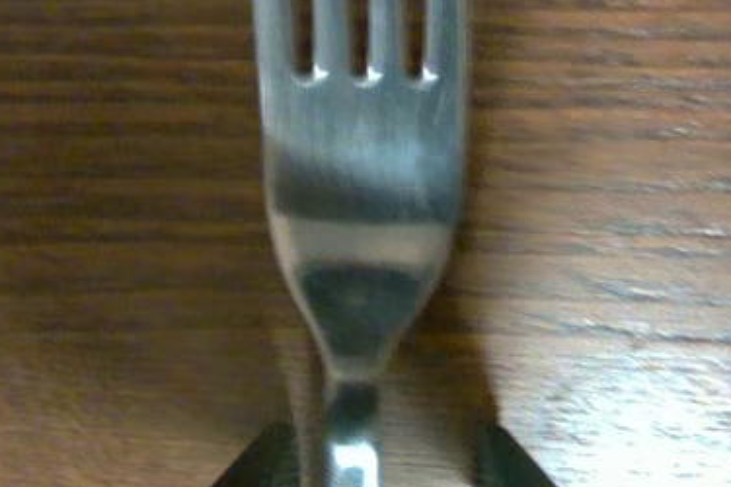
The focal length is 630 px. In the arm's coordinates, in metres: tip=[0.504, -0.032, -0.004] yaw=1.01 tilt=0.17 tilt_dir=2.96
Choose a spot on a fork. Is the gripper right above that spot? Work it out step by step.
Fork: pixel (365, 131)
Going straight down, the gripper lands at: (377, 449)
Gap right in the image: about -0.001 m
Gap up in the image: about 0.049 m
Image right, in the arm's axes = (cos(yaw), sin(yaw)) = (cos(1.01), sin(1.01)) = (0.532, 0.847)
Image up, in the arm's axes = (-sin(yaw), cos(yaw)) = (-0.847, 0.532)
Move = gap right * image right + gap up * image up = -0.001 * (0.532, 0.847) + 0.049 * (-0.847, 0.532) = (-0.042, 0.025) m
New position = tip + move = (0.504, -0.032) + (-0.042, 0.025) = (0.462, -0.007) m
Distance to move = sqrt((-0.042)^2 + 0.025^2) = 0.049 m
Lined up (within 0.02 m)? 0.049 >= 0.02, so no
